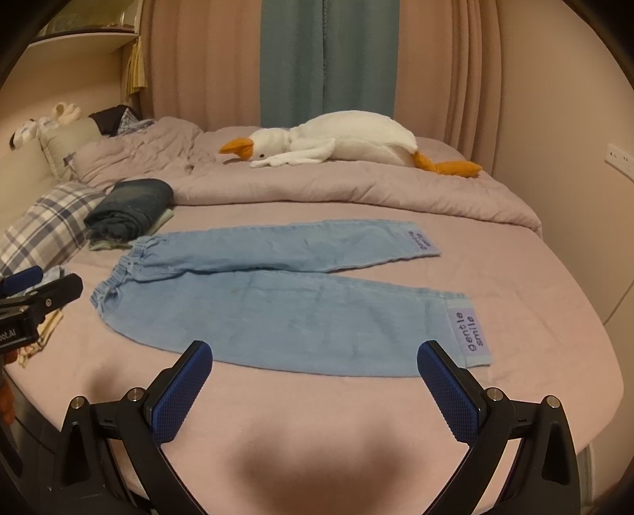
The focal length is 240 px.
Where along the depth axis is the surface at (x=345, y=198), counting from the camera, in inches? Digits only. Answer: 23.1
please estimate depth for the surface at (x=245, y=97)
Give it in inches. Digits only. Answer: 40.6
Let me know whether the surface at (x=177, y=291) is farther from the camera than 7.8 in. Return a boolean. Answer: True
Distance of the surface at (x=505, y=182) from the lens, in inches? Digits only. Answer: 38.9
So how far is the surface at (x=144, y=102) from the surface at (x=177, y=291), in inches? Digits only. Answer: 58.3
Estimate how far from the lens the surface at (x=269, y=365) is. Give it in inches. Digits only. Answer: 10.3
Tell me the distance from the viewpoint to the surface at (x=144, y=102). Give it in inches. Digits only. Answer: 37.2
